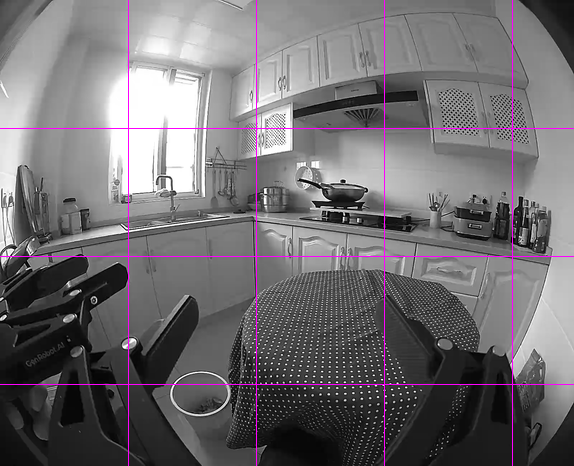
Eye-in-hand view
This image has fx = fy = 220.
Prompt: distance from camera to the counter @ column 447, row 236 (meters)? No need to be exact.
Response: 0.96

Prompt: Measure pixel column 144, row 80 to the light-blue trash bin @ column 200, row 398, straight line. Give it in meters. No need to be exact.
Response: 2.48

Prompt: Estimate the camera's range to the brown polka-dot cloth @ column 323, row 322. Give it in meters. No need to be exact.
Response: 0.45

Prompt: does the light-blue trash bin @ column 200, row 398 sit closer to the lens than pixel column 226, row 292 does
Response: Yep

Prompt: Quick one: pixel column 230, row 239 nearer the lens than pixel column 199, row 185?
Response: Yep

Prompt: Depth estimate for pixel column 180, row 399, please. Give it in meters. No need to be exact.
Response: 0.65

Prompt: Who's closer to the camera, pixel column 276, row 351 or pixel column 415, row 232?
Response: pixel column 276, row 351

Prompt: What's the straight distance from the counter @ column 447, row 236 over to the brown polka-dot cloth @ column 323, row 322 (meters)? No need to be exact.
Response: 0.95

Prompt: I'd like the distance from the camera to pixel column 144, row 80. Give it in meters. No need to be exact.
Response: 1.39

